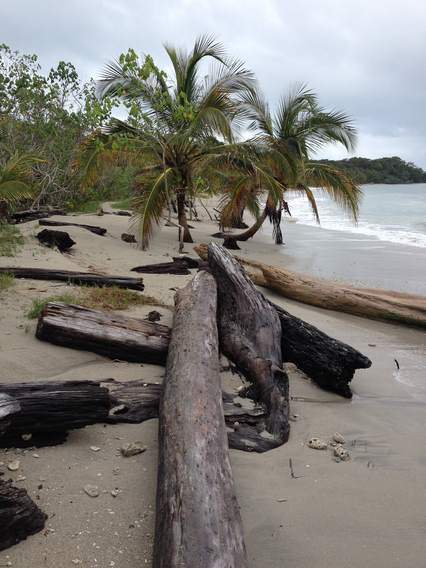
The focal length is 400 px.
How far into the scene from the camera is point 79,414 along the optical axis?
7.70ft

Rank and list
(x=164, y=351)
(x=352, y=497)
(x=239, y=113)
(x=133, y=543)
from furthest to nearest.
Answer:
(x=239, y=113)
(x=164, y=351)
(x=352, y=497)
(x=133, y=543)

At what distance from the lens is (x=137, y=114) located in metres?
8.35

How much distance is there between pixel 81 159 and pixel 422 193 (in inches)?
1976

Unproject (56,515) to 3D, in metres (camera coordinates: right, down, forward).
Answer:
(-0.72, 1.06, 1.85)

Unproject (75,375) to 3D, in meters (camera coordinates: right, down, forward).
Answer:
(-1.07, 0.71, 3.12)

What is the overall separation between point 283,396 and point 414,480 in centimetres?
98

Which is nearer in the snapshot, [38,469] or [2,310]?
[38,469]

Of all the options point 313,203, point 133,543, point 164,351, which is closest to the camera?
point 133,543

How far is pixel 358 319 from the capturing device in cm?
567

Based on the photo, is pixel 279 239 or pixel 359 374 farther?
pixel 279 239

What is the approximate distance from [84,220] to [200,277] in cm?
861

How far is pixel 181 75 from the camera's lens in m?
10.5

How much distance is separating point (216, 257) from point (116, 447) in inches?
114

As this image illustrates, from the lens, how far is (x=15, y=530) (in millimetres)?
1672

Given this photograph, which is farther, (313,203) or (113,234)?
(313,203)

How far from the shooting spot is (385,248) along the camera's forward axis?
1305cm

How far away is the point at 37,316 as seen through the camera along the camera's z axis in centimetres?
395

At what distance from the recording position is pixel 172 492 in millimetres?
1842

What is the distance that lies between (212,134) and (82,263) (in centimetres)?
487

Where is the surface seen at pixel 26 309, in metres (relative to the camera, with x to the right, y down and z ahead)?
(-1.91, 0.26, 4.13)

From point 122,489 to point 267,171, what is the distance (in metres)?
11.6

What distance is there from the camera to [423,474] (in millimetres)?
2459
